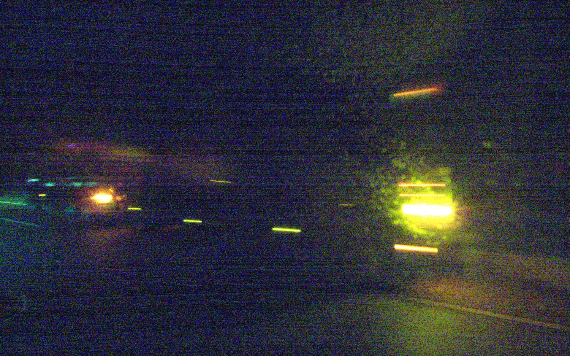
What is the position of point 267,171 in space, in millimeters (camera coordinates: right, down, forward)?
(-395, -262, 6337)

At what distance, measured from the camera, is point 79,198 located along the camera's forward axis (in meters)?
11.5

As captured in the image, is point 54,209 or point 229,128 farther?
point 54,209

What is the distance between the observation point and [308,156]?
18.4 ft

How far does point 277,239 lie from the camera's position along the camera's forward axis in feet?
27.7

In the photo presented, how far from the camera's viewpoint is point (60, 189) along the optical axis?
13.3 meters

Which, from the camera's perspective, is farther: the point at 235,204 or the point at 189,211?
the point at 189,211

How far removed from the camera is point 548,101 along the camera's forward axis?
14.3 meters

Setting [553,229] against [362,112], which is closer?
[362,112]

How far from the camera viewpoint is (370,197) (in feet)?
16.1

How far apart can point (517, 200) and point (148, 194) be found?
13.6 metres

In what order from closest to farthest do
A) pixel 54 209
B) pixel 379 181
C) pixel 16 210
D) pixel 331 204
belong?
pixel 379 181
pixel 331 204
pixel 54 209
pixel 16 210

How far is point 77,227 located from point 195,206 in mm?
5257

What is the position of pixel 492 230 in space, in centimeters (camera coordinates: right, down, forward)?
(729, 159, 1025)

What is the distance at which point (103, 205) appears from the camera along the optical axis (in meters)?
10.3

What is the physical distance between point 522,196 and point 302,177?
1086 centimetres

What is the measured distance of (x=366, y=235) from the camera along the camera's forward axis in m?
5.14

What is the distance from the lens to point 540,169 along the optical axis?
1101 centimetres

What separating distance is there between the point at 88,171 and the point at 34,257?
17.5 feet

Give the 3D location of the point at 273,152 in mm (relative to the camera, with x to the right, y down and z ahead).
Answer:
(-250, -639, 6192)

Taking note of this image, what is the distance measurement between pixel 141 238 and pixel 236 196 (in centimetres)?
373

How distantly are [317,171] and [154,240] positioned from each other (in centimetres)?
537

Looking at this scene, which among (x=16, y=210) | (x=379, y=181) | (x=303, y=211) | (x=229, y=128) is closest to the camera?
(x=379, y=181)
